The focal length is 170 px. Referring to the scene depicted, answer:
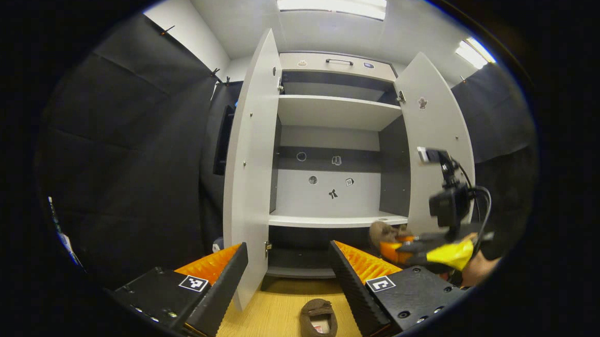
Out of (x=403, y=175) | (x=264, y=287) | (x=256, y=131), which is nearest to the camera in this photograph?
(x=256, y=131)

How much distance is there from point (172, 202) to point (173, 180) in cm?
11.4

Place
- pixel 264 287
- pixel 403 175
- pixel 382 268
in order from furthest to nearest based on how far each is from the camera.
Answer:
1. pixel 403 175
2. pixel 264 287
3. pixel 382 268

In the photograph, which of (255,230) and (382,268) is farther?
(255,230)

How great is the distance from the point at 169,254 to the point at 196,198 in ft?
1.23

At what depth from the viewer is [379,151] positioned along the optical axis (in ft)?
2.46

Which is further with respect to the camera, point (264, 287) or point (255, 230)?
point (264, 287)

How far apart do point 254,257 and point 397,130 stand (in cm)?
67.7

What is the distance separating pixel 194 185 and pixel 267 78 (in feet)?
2.30

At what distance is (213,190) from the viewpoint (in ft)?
2.54

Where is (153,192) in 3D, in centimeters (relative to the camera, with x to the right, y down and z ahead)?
(-57.9, 10.3, 45.2)

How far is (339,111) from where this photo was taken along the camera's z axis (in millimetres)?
592

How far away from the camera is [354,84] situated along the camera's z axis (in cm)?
60.5

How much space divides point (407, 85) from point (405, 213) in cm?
51.0

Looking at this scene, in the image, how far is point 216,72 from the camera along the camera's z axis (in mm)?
847

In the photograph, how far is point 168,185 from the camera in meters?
0.54

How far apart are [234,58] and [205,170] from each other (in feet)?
5.48

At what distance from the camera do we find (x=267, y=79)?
33.4cm

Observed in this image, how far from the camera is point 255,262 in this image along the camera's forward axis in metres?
0.29

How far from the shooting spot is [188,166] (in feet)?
2.25

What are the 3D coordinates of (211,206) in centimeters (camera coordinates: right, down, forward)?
(-46.5, 22.2, 75.4)

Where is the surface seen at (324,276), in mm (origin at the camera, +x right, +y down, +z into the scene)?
(76, 360, 384)

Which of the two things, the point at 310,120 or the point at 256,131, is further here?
the point at 310,120
